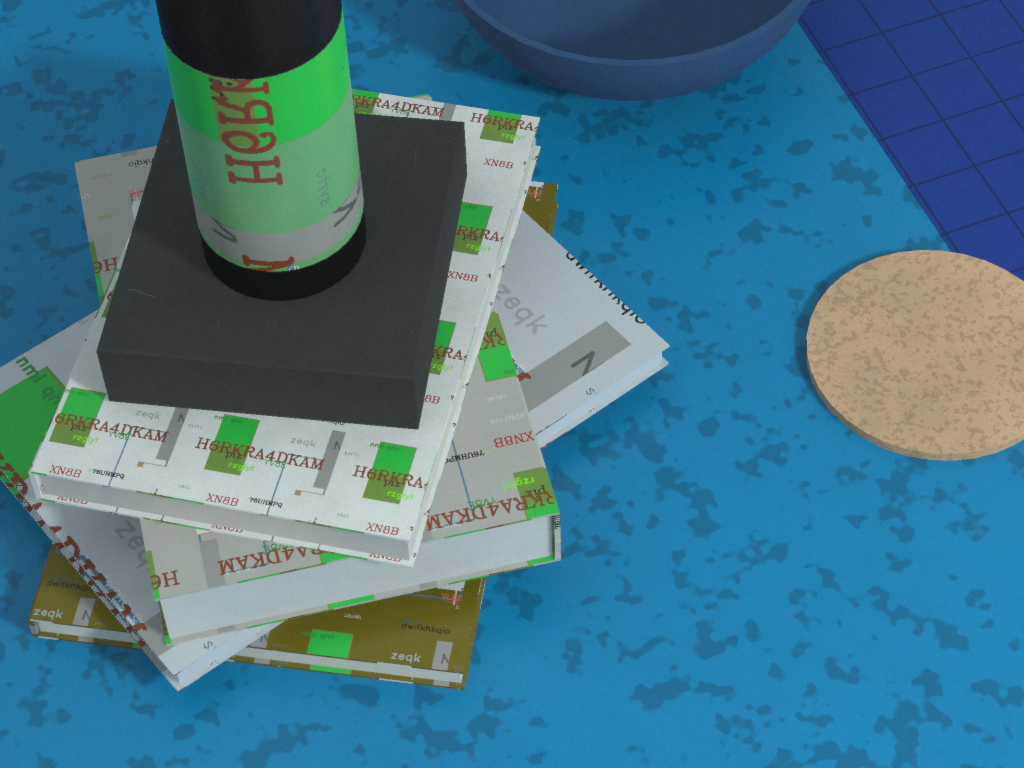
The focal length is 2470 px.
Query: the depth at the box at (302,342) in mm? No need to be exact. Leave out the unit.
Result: 792
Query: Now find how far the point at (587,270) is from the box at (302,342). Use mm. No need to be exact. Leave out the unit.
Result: 148
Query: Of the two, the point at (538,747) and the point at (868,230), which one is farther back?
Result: point at (868,230)
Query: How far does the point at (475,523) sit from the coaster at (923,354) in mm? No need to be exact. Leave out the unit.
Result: 196
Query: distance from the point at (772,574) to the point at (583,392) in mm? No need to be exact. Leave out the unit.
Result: 92
